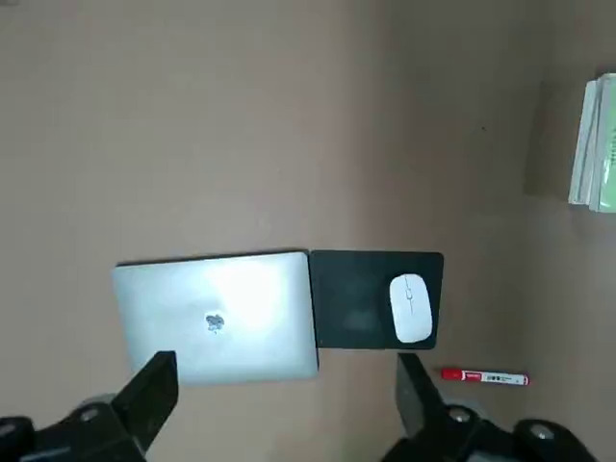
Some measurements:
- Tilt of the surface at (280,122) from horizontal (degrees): 0
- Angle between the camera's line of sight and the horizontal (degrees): 79
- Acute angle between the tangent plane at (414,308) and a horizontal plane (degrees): 2
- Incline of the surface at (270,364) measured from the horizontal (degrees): 1
